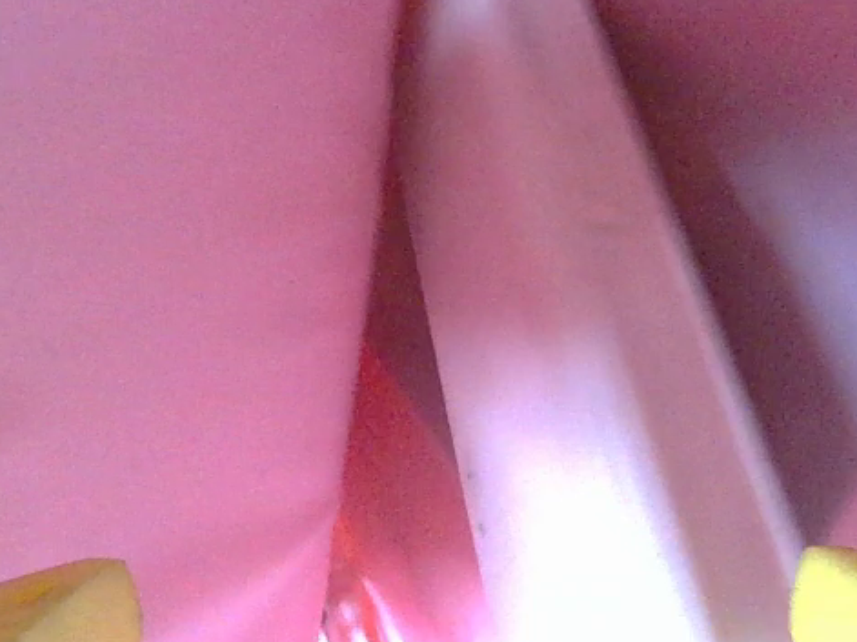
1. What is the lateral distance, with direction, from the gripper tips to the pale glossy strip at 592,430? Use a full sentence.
Relative to the jaws, the side-to-side position of the pale glossy strip at 592,430 is 2.0 centimetres right.
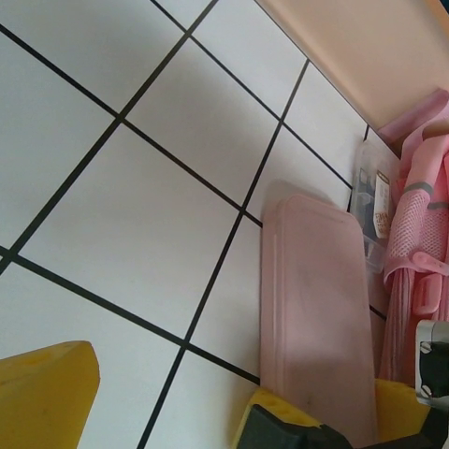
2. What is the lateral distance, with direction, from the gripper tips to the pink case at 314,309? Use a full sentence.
Relative to the jaws, the side-to-side position of the pink case at 314,309 is 2.5 centimetres right.
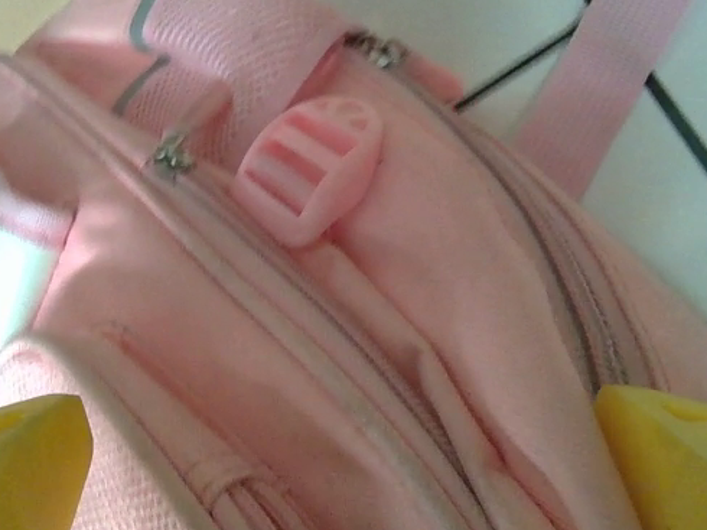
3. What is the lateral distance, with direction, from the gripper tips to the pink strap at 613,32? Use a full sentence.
Relative to the jaws, the side-to-side position of the pink strap at 613,32 is 8.7 centimetres right.
